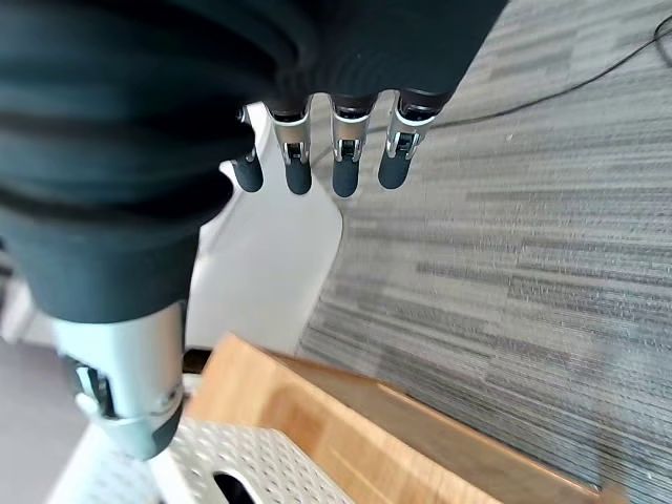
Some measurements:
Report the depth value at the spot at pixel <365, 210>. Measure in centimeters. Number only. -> 89.8
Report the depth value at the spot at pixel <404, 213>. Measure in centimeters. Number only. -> 80.8
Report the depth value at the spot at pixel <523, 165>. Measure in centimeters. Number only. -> 66.0
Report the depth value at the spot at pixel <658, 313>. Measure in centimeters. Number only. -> 47.7
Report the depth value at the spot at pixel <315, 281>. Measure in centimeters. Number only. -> 84.1
